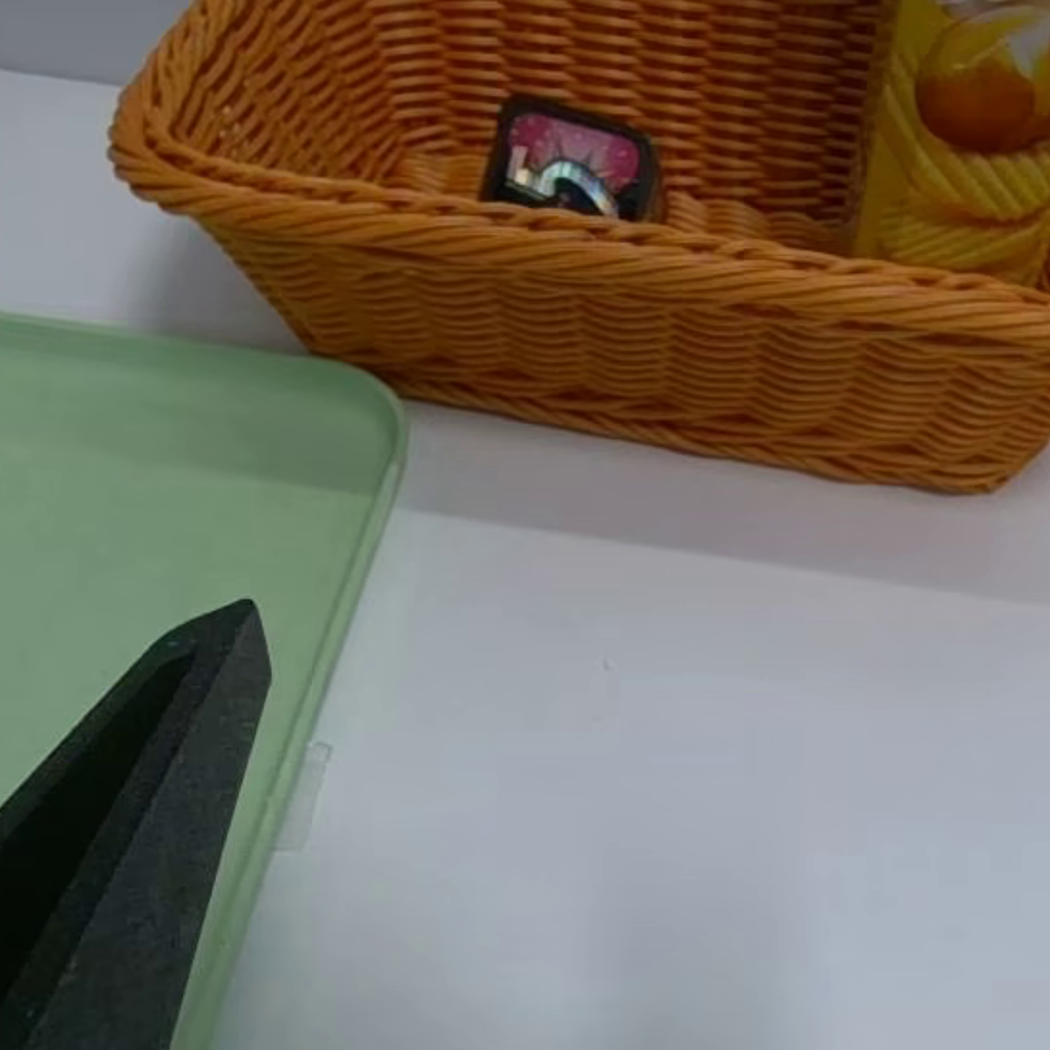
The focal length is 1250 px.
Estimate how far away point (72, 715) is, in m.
0.31
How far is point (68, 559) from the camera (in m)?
0.34
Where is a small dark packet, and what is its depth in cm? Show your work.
Position in the image: (569, 158)
Opposite edges: (494, 147), (658, 171)
Size in the image = sqrt((658 - 494)^2 + (171 - 147)^2) = 166 px
Physical size ≈ 4.3 cm
Depth = focal length * physical size / size in the image = 1250 * 4.3 / 166 = 32.4 cm
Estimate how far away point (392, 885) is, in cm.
28.6
